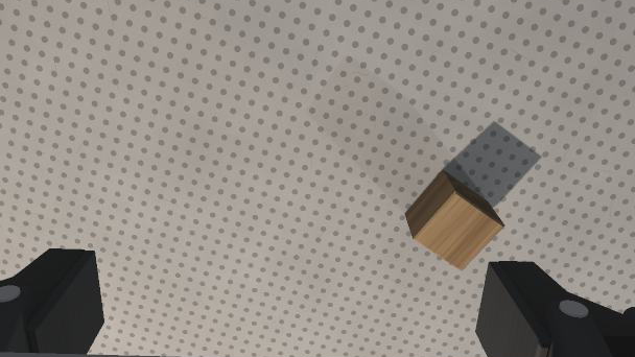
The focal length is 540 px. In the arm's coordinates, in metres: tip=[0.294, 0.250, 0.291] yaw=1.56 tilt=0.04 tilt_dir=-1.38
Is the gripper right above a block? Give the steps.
Block: at (452, 220)
Where the gripper would land: (310, 98)
Gap right in the picture: about 0.077 m
Gap up in the picture: about -0.055 m
Picture right, in the arm's axes = (cos(yaw), sin(yaw)) = (cos(1.56), sin(1.56)) = (0.011, 1.000)
Picture up, in the arm's axes = (-sin(yaw), cos(yaw)) = (-1.000, 0.011)
Move = gap right * picture right + gap up * picture up = 0.077 * (0.011, 1.000) + (-0.055) * (-1.000, 0.011) = (0.056, 0.076) m
Goal = tip + move = (0.294, 0.250) + (0.056, 0.076) = (0.350, 0.326) m
Distance to move = sqrt(0.056^2 + 0.076^2) = 0.094 m
Lined up (within 0.02 m)? 0.094 >= 0.02, so no
